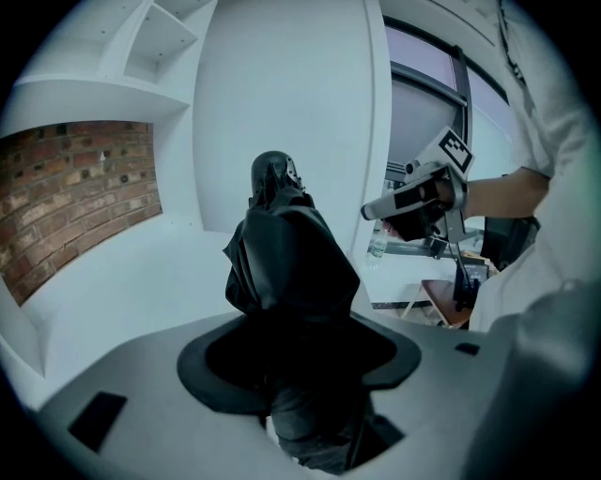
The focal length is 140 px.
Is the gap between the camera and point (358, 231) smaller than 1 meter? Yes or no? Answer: yes
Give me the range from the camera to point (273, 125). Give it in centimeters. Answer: about 61.4 centimeters
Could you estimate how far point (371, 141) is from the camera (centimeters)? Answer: about 60.5 centimeters
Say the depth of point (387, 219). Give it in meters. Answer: about 0.190 meters
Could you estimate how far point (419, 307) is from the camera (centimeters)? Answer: about 93.7 centimeters
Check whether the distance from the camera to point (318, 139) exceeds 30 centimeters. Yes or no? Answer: yes
